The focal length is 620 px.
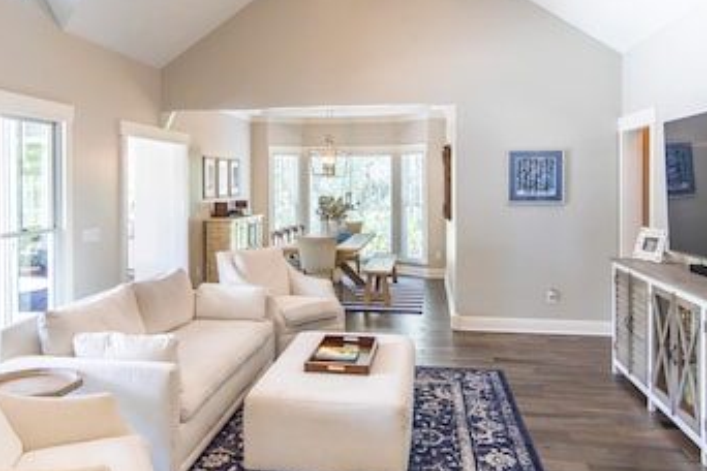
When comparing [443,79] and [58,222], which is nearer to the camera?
[58,222]

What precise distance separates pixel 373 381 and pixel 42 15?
3593 mm

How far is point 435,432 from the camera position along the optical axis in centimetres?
366

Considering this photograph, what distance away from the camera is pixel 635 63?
5.59 metres

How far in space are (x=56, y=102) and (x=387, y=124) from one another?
22.3ft

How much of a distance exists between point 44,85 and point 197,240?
3.62 metres

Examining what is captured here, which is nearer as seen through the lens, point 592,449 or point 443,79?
point 592,449

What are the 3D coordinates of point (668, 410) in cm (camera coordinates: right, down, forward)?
(181, 101, 373)

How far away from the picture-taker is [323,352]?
3.62 m

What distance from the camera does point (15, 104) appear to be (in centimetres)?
417

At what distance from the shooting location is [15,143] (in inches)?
171

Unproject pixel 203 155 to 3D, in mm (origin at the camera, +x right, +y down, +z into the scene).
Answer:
(-2003, -1060, 8182)

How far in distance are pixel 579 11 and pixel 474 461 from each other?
413cm

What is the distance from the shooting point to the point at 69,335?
3.21 m

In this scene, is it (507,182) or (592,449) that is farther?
(507,182)

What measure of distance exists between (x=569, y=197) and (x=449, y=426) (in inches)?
124

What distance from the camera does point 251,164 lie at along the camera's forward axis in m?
10.5

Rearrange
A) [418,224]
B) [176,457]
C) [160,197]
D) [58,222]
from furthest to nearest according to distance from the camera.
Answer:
[418,224]
[160,197]
[58,222]
[176,457]

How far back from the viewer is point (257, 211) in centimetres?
1053

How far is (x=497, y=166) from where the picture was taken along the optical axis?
20.3 ft

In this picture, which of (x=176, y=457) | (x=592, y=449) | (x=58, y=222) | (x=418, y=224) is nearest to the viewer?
(x=176, y=457)

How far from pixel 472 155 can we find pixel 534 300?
153 cm

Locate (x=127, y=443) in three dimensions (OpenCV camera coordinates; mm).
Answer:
(-876, 800, 2369)
